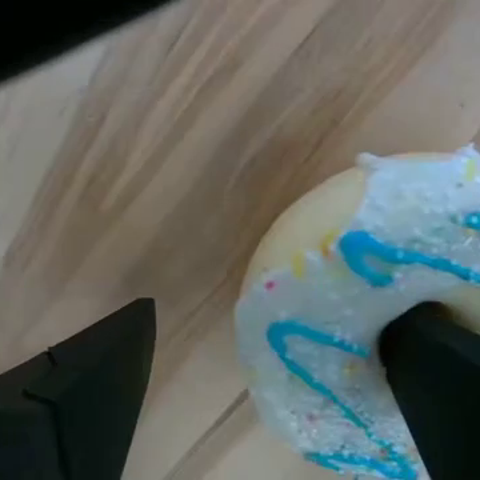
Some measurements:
You point straight at the cream donut at 416,278 after moving 28mm to the right and 19mm up.
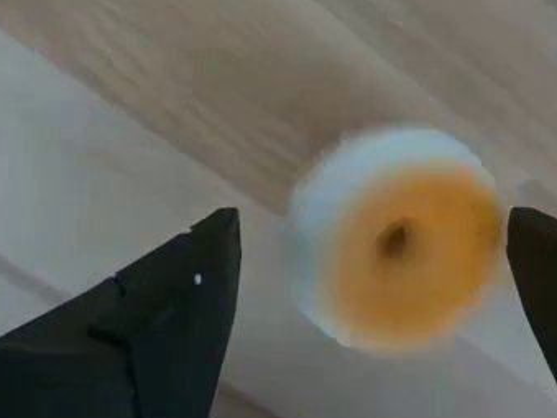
You point straight at the small orange-iced donut at 398,237 after moving 5mm to the right and 5mm down.
